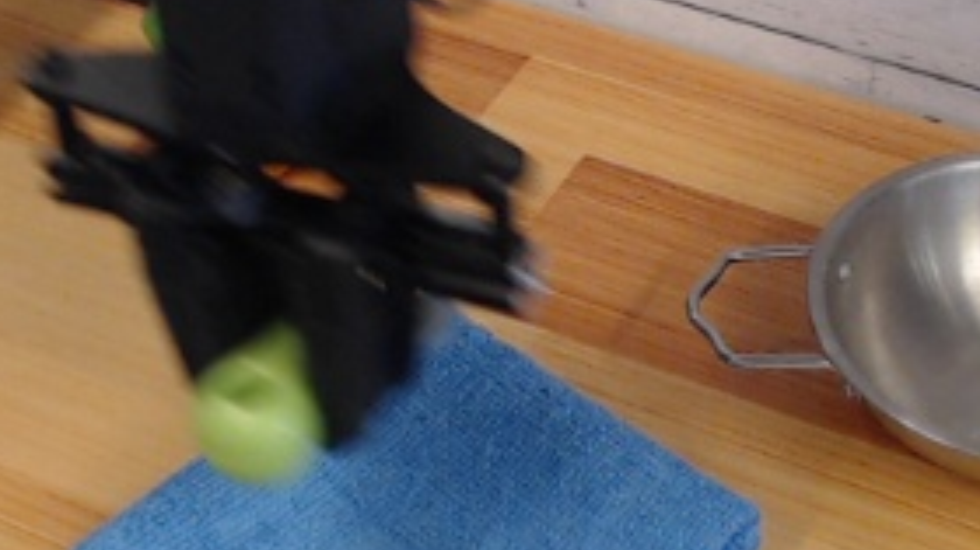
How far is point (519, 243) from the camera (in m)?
0.376
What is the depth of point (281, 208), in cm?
38.9
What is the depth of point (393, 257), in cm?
38.2
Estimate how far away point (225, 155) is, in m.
0.374
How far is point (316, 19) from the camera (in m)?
0.365
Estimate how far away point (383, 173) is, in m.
0.367
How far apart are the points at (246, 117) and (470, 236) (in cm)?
4.4
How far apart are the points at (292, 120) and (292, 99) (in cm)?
0.4
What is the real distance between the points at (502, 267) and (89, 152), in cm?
9.1
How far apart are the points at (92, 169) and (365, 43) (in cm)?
6.1
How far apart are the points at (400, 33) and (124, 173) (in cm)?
5.9
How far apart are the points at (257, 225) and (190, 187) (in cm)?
1.5
